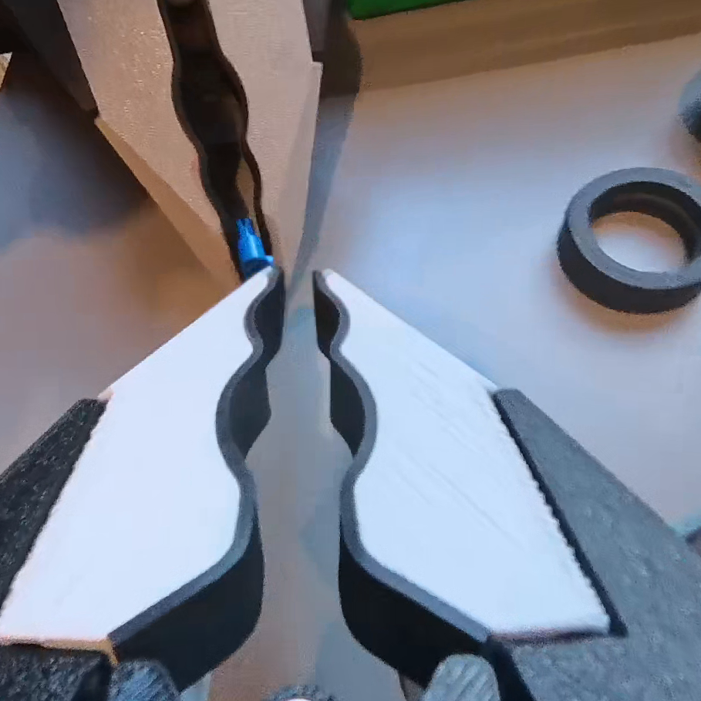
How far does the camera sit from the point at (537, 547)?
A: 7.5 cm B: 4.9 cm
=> A
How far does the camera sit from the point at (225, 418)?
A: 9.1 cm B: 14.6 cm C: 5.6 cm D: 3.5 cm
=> A
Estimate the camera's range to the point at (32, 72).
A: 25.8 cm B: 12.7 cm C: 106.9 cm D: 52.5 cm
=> A
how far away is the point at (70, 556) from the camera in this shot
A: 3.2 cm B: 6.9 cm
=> B
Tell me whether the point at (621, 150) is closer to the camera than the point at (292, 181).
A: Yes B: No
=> B
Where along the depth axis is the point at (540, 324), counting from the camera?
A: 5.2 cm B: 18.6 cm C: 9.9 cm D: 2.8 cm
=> B
